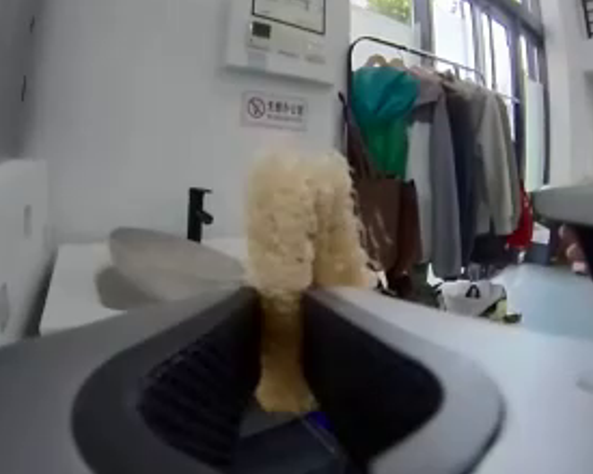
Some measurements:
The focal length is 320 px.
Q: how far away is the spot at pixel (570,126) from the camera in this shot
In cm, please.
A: around 317.5 centimeters
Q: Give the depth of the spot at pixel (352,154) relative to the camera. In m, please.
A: around 1.118 meters
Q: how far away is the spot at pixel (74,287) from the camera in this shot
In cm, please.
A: around 56.7 centimeters
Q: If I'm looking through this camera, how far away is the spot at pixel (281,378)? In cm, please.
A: around 12.1 centimeters
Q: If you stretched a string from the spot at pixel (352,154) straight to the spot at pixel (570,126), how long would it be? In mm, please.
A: around 3824 millimeters
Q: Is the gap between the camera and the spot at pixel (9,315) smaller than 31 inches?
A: yep
